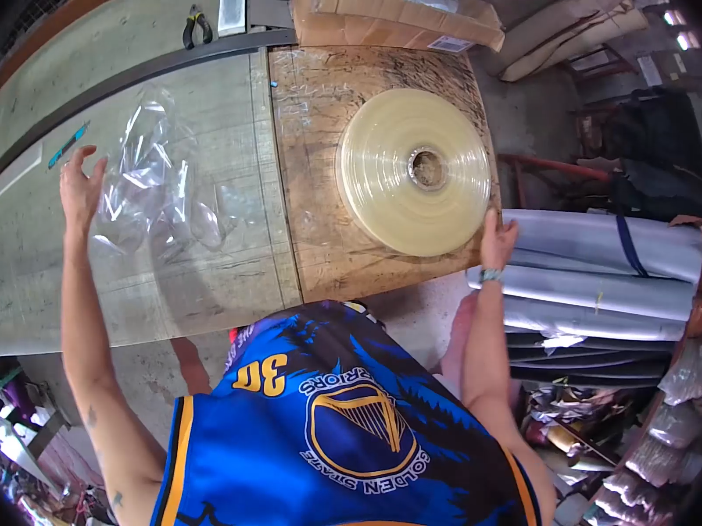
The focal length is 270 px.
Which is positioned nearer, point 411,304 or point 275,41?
point 275,41

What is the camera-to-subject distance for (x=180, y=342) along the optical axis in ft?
3.77

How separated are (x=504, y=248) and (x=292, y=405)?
462mm

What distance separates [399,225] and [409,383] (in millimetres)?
315

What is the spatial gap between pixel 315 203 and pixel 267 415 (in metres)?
0.41

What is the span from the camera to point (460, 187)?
21.57 inches

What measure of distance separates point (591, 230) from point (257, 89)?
4.009 ft

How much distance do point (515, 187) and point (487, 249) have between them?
4.693 ft

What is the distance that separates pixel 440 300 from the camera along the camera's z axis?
163.6 cm

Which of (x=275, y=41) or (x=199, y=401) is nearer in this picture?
(x=199, y=401)

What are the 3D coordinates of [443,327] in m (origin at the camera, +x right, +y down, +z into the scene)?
(0.602, 0.423, 1.650)

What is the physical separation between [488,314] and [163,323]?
62.7 centimetres

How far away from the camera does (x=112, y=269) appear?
0.39m

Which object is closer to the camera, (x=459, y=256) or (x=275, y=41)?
(x=275, y=41)

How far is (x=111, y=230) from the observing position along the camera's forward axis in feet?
1.22

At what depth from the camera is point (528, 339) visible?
139.4 centimetres

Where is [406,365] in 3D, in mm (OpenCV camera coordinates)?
(73, 134, 332)

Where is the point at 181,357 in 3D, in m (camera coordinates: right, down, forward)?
(-0.913, 0.514, 1.183)

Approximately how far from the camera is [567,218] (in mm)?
862

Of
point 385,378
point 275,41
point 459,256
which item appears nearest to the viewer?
point 385,378

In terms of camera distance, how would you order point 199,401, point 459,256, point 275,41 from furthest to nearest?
point 459,256, point 275,41, point 199,401

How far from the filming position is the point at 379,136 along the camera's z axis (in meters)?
0.48

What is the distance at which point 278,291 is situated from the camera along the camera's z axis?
50.1 cm
